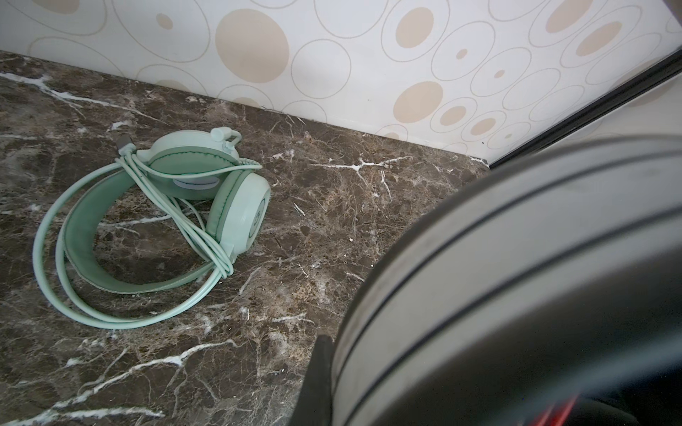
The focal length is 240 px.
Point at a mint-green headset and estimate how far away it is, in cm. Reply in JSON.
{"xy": [193, 166], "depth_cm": 26.4}
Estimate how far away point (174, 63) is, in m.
0.359
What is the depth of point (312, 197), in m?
0.422
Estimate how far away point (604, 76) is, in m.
0.508
